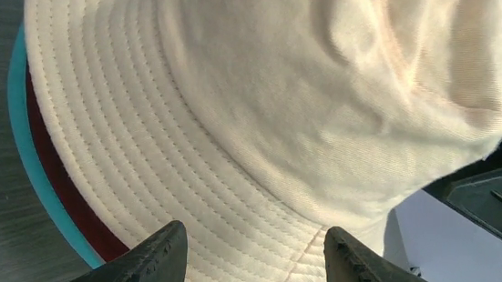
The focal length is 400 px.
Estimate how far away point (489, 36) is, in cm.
15.1
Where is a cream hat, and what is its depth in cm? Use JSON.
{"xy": [266, 95], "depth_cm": 15.4}
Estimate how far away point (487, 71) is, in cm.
15.2
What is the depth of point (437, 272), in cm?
81.4
